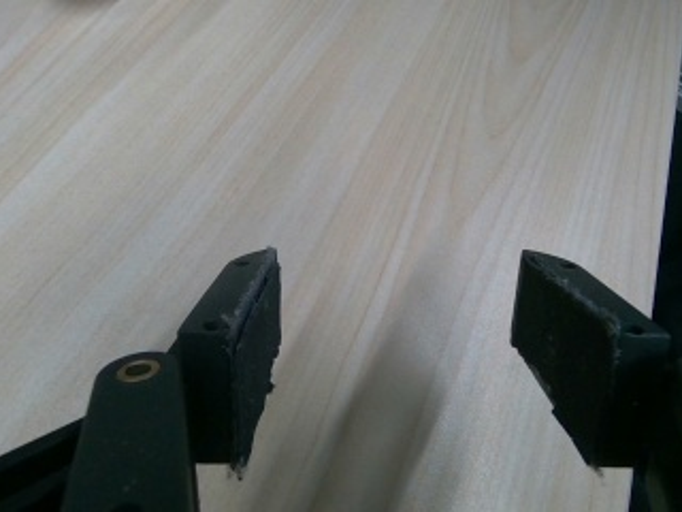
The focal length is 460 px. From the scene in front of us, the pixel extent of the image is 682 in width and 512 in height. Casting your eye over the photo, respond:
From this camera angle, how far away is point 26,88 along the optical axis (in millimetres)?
146

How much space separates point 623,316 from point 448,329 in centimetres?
6.6

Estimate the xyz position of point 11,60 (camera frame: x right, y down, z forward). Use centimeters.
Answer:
(-10.3, -6.1, 14.9)

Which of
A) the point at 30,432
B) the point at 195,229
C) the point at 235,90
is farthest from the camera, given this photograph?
the point at 235,90

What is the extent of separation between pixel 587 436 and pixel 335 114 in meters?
0.123

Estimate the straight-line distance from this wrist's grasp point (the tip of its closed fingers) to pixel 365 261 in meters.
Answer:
0.027

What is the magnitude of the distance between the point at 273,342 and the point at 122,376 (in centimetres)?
3.2

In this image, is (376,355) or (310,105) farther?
(310,105)

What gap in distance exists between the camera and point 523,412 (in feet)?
0.418

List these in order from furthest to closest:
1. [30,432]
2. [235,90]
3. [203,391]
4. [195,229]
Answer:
[235,90] > [195,229] > [30,432] > [203,391]

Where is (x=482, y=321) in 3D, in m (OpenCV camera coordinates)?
(0.042, 0.019, 0.136)

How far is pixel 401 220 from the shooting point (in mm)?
146

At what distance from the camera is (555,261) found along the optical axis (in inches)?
3.56

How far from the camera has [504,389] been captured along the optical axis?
0.129 meters

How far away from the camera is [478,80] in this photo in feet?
0.574

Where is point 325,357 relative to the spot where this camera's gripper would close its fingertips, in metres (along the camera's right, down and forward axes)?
(-0.018, 0.020, 0.013)

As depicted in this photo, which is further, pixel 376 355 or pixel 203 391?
pixel 376 355

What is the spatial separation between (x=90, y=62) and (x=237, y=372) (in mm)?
134

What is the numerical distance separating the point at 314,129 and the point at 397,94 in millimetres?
35

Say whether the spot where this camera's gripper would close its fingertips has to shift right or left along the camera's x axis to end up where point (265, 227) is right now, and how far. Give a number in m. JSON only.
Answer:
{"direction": "left", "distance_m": 0.036}

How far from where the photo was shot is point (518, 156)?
0.534ft

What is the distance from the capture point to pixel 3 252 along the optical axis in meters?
0.125

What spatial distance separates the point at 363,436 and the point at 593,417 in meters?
0.062

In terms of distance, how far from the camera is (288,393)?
12.1cm

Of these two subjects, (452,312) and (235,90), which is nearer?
(452,312)

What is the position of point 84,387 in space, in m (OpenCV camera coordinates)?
(-0.063, 0.032, 0.115)

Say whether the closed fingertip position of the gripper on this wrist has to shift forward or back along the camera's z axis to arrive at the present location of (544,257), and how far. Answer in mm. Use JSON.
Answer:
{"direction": "back", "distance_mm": 20}
